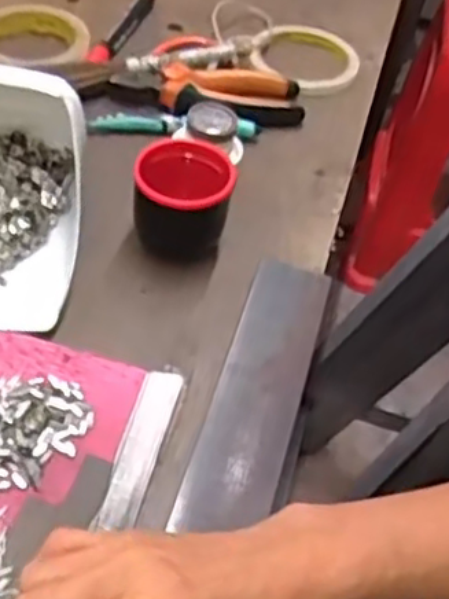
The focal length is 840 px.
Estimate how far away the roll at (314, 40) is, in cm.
75.0
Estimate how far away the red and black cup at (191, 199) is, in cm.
56.8
